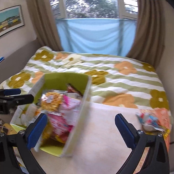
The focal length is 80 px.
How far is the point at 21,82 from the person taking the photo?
0.750 meters

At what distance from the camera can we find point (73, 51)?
1.514m

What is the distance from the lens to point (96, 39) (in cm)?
127.3

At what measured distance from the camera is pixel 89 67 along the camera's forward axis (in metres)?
0.974

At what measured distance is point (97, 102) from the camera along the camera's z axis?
60.5 cm

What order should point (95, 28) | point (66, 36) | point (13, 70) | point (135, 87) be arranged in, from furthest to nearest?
point (66, 36), point (95, 28), point (13, 70), point (135, 87)

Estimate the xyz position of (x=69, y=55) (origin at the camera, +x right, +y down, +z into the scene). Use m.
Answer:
(-0.249, -0.468, 1.136)

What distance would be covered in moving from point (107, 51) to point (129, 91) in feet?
3.194

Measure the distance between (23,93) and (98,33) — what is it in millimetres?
1412

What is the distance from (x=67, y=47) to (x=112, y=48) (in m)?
0.843

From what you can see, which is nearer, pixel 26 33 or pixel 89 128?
pixel 89 128

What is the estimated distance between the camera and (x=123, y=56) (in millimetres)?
1345

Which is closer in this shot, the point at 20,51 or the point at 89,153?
the point at 89,153

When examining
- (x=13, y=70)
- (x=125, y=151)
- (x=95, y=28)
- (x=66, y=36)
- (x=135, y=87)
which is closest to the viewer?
(x=125, y=151)

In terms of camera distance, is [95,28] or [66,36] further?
[66,36]

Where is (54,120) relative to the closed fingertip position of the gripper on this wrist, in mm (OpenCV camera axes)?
(-93, 64, 113)

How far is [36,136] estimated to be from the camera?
7.1 cm

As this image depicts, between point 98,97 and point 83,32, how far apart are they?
121.9 centimetres

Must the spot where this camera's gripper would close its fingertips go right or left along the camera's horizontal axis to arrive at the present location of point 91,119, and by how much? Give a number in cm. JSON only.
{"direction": "right", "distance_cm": 3.1}

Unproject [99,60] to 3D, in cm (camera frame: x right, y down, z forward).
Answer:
(17.0, -34.2, 103.9)

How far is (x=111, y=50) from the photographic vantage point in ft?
4.377

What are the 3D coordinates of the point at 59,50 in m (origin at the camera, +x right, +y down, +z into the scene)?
(-0.510, -0.713, 1.443)

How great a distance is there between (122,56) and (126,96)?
1.018m

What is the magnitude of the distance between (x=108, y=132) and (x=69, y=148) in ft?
0.556

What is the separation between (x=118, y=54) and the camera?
4.416 feet

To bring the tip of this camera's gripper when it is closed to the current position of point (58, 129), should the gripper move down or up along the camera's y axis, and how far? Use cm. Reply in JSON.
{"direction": "down", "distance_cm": 9.5}

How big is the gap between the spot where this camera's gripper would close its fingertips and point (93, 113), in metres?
0.248
